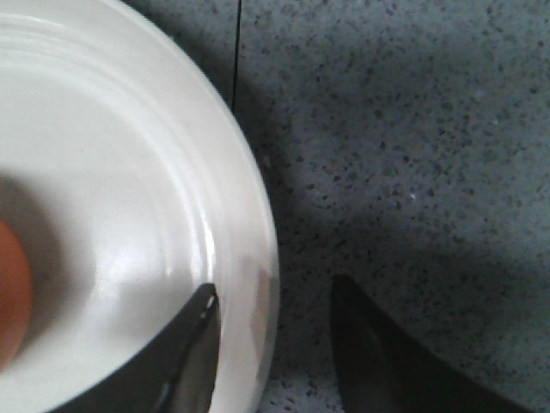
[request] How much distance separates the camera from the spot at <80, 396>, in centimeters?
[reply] 6.7cm
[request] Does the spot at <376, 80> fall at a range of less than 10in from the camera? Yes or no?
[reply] Yes
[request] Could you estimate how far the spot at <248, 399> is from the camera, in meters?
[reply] 0.129m
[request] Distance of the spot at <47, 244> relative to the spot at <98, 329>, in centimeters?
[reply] 3.5cm
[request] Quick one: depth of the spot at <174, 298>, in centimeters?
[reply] 15.1cm
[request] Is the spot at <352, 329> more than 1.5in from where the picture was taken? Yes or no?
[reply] Yes
